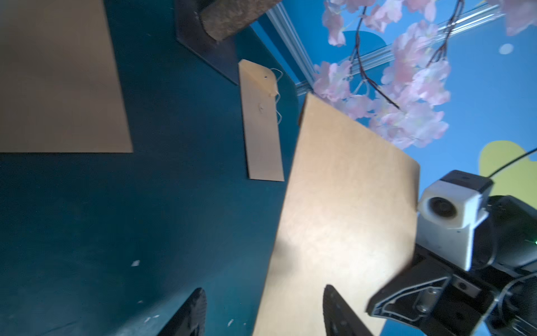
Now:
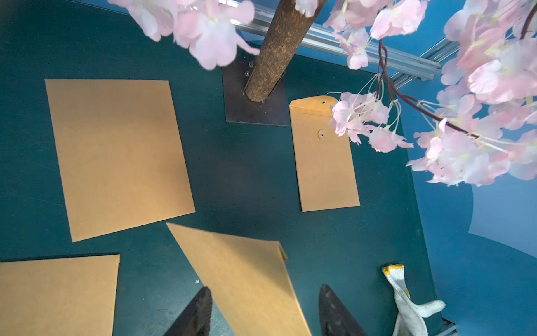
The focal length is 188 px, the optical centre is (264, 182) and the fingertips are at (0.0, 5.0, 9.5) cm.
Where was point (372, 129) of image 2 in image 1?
[350, 96]
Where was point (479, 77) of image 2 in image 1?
[417, 77]
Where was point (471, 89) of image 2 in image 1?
[410, 85]
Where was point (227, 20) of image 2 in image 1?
out of view
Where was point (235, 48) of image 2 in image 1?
out of view
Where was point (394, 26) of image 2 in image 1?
[388, 17]
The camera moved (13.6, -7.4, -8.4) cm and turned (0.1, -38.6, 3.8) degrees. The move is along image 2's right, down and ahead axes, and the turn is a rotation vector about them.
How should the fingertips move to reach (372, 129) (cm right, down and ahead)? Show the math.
Same point in image 1: (350, 96)
Lens distortion: small
Without the rotation = (350, 96) rotated by (-0.1, 38.6, -3.8) degrees = (617, -5)
Parallax in x = 617 - 372 = 245 px
Pixels from centre = 617 - 264 = 353 px
Depth = (focal length * move right - pixels from centre * move ahead) / parallax = (188 * 13.6 - 353 * (-8.4)) / 245 = (2556.8 - (-2965.2)) / 245 = 5522 / 245 = 22.5 cm
Right of the camera ≈ 12.9 cm
Down from the camera ≈ -6.0 cm
From the fingertips = (right, down, depth) - fingertips = (12.9, -6.0, 22.5) - (0.0, 5.0, 9.5) = (12.9, -11.0, 13.0) cm
Would the fingertips close on that exact spot? no
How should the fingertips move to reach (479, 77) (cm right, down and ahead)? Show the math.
Same point in image 1: (417, 77)
Lens distortion: small
Without the rotation = (417, 77) rotated by (-0.1, 38.6, -3.8) degrees = (1065, -229)
Parallax in x = 1065 - 479 = 586 px
Pixels from centre = 1065 - 264 = 801 px
Depth = (focal length * move right - pixels from centre * move ahead) / parallax = (188 * 13.6 - 801 * (-8.4)) / 586 = (2556.8 - (-6728.4)) / 586 = 9285.2 / 586 = 15.8 cm
Right of the camera ≈ 18.0 cm
Down from the camera ≈ -8.3 cm
From the fingertips = (right, down, depth) - fingertips = (18.0, -8.3, 15.8) - (0.0, 5.0, 9.5) = (18.0, -13.3, 6.3) cm
Would the fingertips close on that exact spot? no
